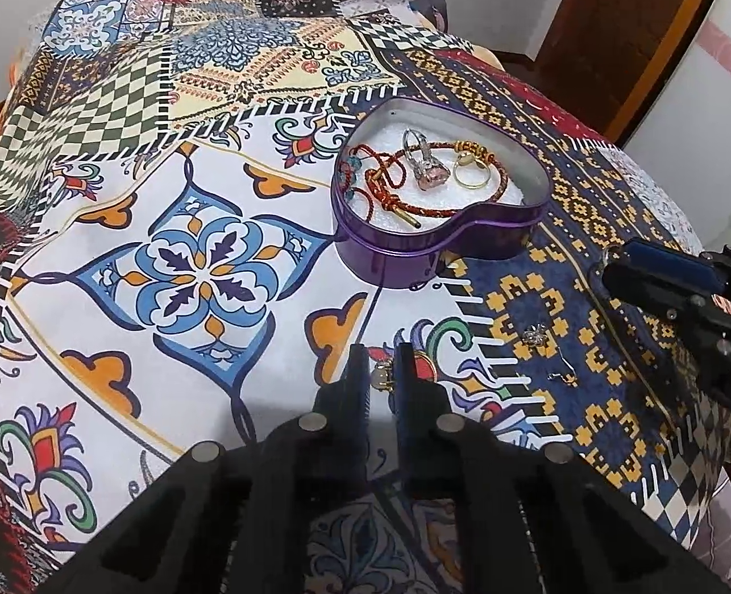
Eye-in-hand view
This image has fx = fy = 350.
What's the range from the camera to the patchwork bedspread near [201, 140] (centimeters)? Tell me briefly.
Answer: The depth is 17.9 cm.
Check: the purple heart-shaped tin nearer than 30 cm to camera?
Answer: yes
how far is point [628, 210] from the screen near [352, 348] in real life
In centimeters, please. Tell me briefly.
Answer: I can't spot any screen.
